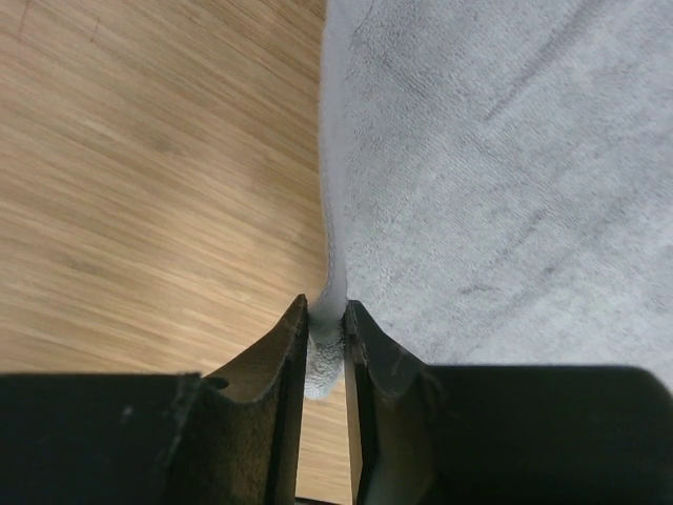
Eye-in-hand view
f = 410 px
- pixel column 624, row 23 z distance from camera: 6 inches
- distance camera to pixel column 33, row 20: 5 inches
- pixel column 559, row 323 distance from lens: 9 inches
- pixel column 637, row 47 depth estimate: 6 inches
- pixel column 33, row 20–pixel column 624, row 23 distance: 8 inches
- spatial distance pixel column 64, row 155 to pixel column 346, row 177: 4 inches
- pixel column 346, row 177 distance from viewpoint: 7 inches
